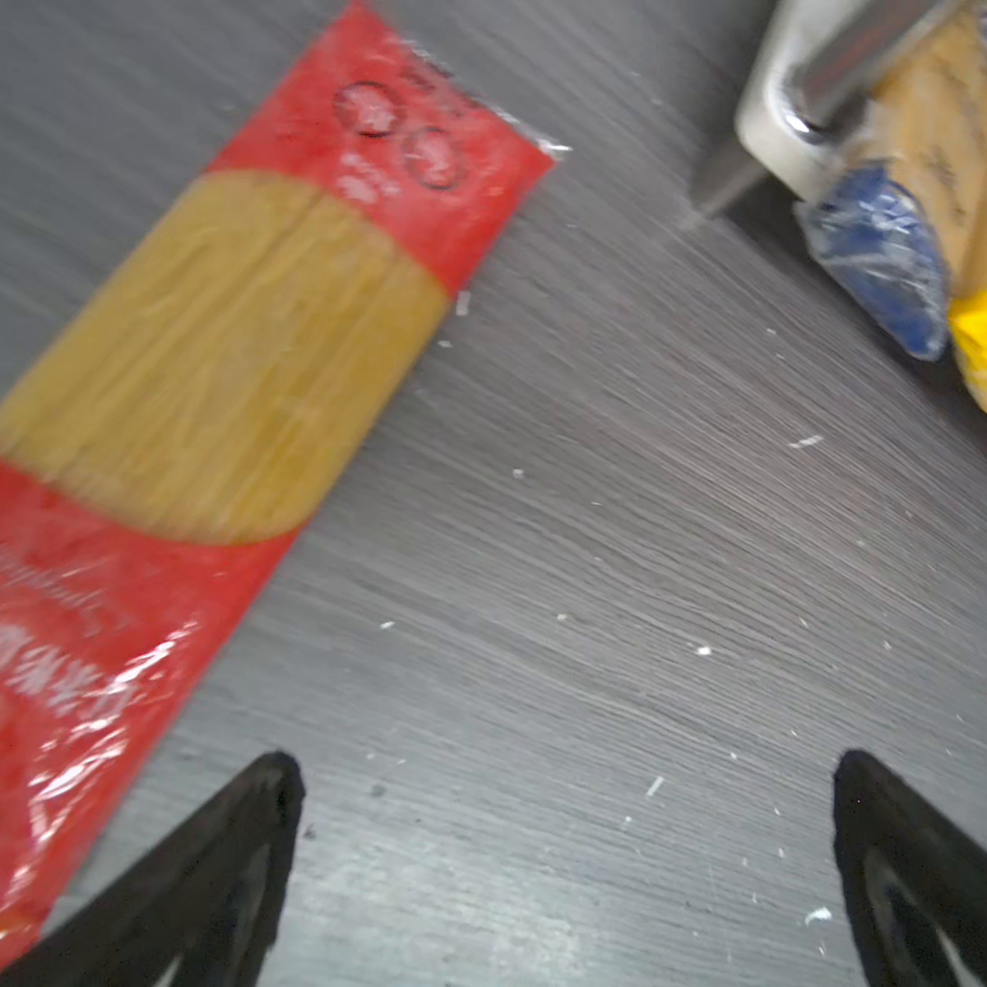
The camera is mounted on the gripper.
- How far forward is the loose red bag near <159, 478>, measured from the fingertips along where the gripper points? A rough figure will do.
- about 0.07 meters
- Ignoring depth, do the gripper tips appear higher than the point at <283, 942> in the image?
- yes
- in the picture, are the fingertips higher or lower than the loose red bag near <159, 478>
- lower
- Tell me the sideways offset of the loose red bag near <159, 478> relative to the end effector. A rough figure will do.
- 0.11 meters to the left
